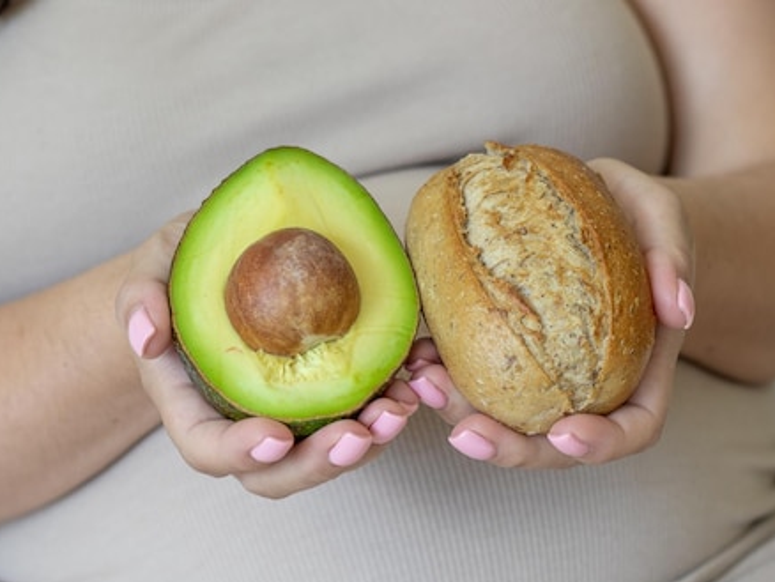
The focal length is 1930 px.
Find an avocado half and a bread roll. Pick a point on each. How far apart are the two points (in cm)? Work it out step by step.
Avocado half: at (324, 363), depth ≈ 67.2 cm
Bread roll: at (529, 285), depth ≈ 68.5 cm
Gap in the image plane ≈ 7.7 cm
Depth gap = 68.5 - 67.2 = 1.3 cm
Straight-line distance = √(gap in the image plane² + depth gap²) = √(7.7² + 1.3²) = 7.8 cm
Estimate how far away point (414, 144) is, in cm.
85.5
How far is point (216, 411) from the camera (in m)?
0.689
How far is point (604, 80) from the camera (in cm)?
86.7
